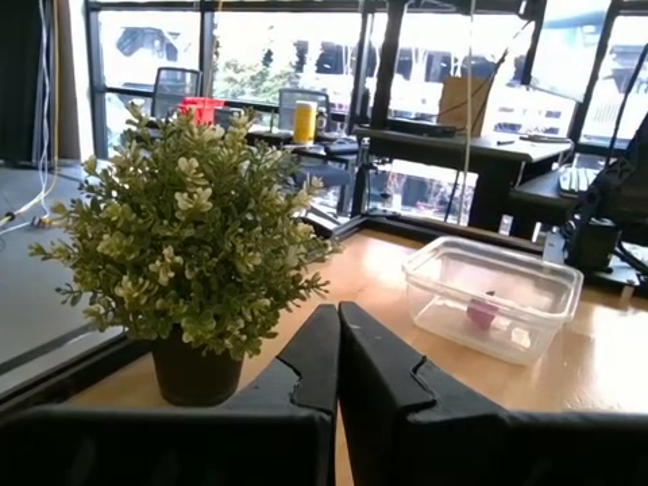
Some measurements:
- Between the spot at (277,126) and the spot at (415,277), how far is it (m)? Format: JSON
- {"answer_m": 2.614}
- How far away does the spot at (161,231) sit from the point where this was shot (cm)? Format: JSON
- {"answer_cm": 24.1}
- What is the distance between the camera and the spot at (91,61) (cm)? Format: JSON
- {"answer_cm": 405.7}
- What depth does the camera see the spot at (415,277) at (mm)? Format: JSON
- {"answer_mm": 468}
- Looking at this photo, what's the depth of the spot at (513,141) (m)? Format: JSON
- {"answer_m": 1.227}
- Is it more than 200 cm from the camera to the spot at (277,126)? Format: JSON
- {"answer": true}
